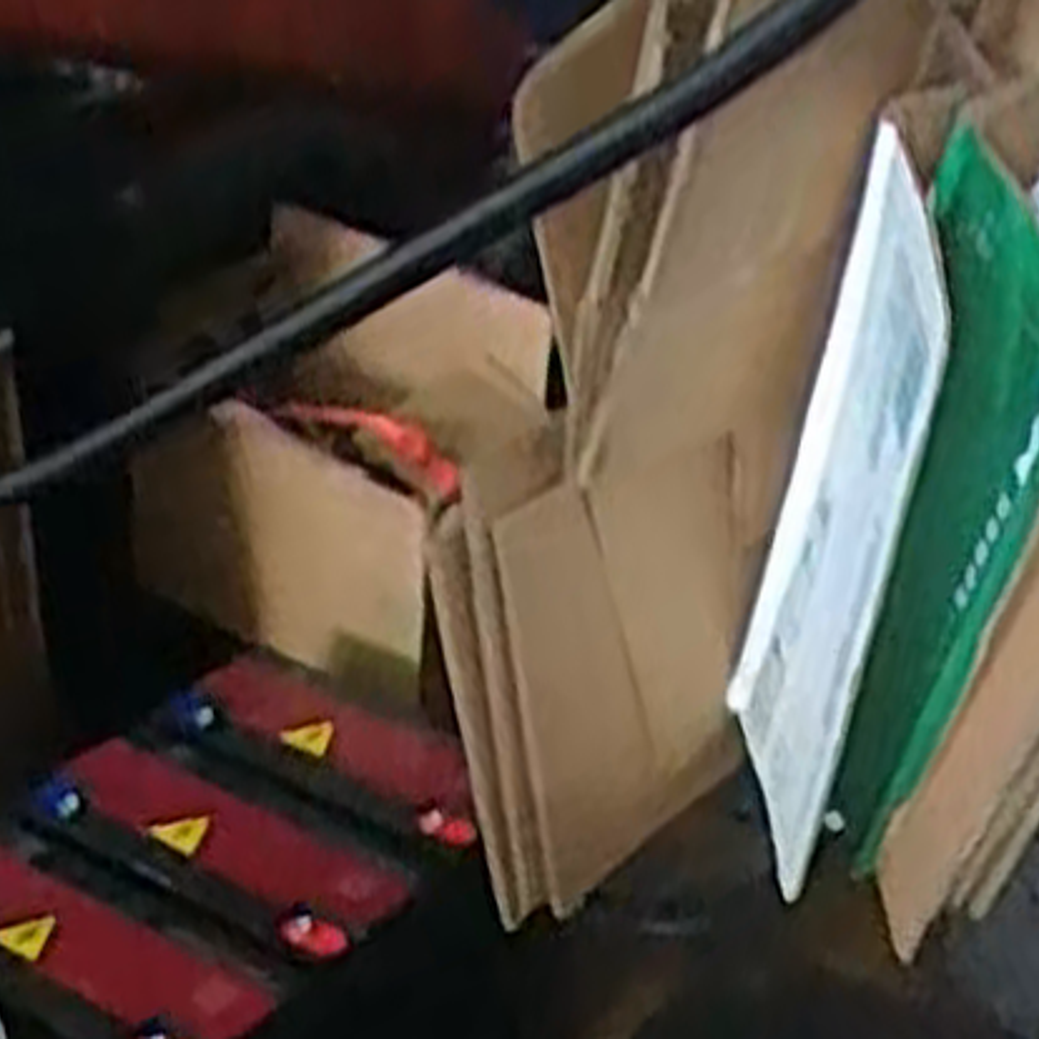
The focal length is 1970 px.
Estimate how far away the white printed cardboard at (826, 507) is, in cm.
69.2
